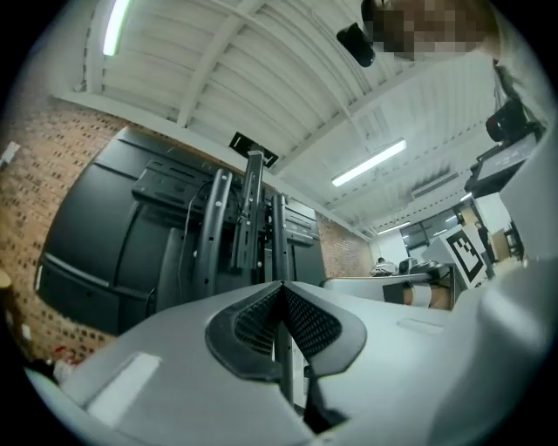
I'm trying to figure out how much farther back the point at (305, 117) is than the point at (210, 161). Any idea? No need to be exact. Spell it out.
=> Eighty-one centimetres.
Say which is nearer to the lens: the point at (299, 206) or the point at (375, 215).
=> The point at (299, 206).
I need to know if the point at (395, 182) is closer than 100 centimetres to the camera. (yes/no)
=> No.
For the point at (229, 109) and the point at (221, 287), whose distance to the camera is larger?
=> The point at (229, 109).
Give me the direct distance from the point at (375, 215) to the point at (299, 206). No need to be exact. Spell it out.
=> Three hundred sixty-seven centimetres.
